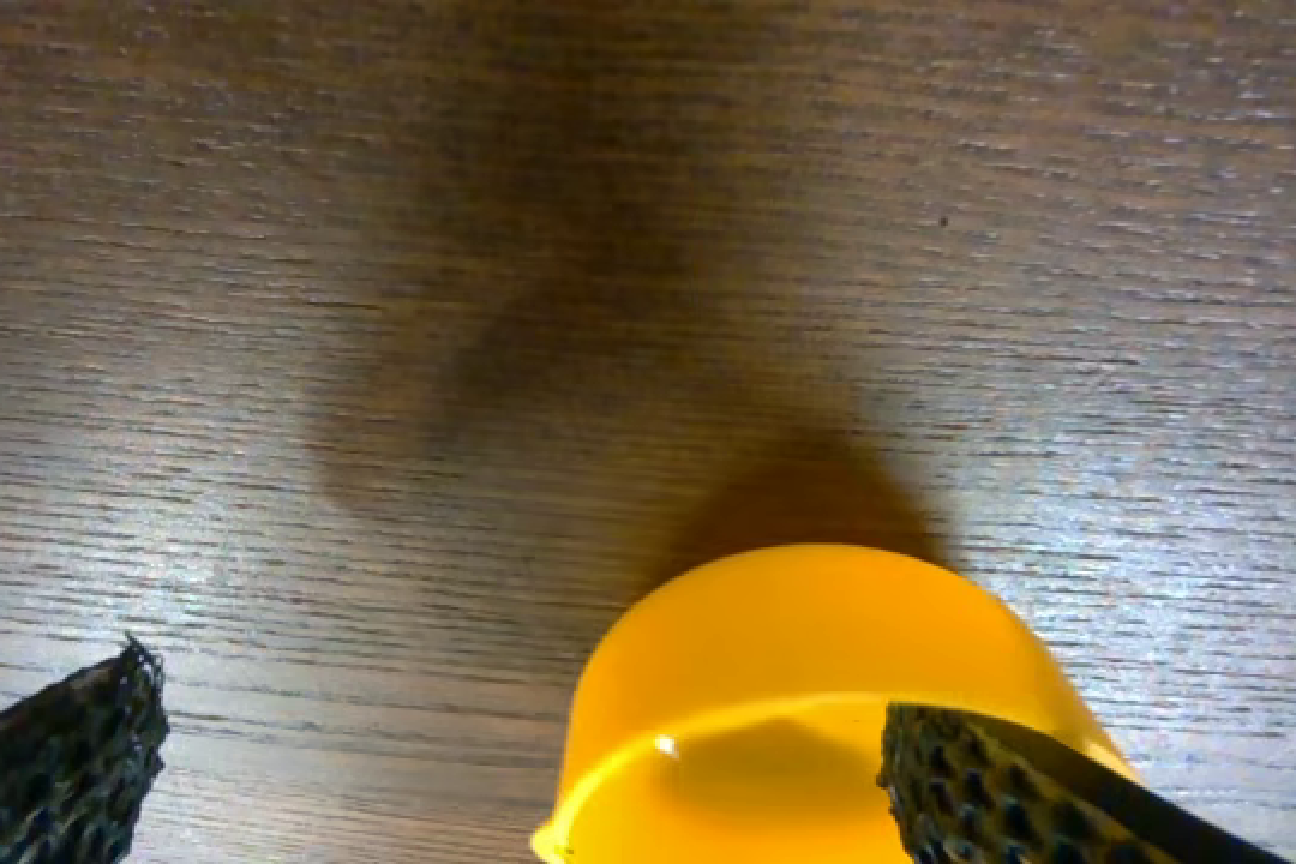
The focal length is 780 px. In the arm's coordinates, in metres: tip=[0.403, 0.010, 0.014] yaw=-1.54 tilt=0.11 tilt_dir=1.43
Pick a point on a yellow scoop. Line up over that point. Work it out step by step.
Yellow scoop: pixel (752, 668)
Going straight down, the gripper lands at: (546, 599)
Gap right in the picture: about 0.025 m
Gap up in the picture: about 0.010 m, after correcting for the viewing angle (in raw pixels, the point is below the landing spot)
Picture right, in the arm's axes = (cos(yaw), sin(yaw)) = (cos(-1.54), sin(-1.54)) = (0.031, -1.000)
Picture up, in the arm's axes = (-sin(yaw), cos(yaw)) = (1.000, 0.031)
Move = gap right * picture right + gap up * picture up = 0.025 * (0.031, -1.000) + 0.010 * (1.000, 0.031) = (0.011, -0.025) m
Goal = tip + move = (0.403, 0.010) + (0.011, -0.025) = (0.414, -0.015) m
Distance to move = sqrt(0.011^2 + (-0.025)^2) = 0.027 m
Lined up to begin with (within 0.02 m)? 0.027 >= 0.02, so no
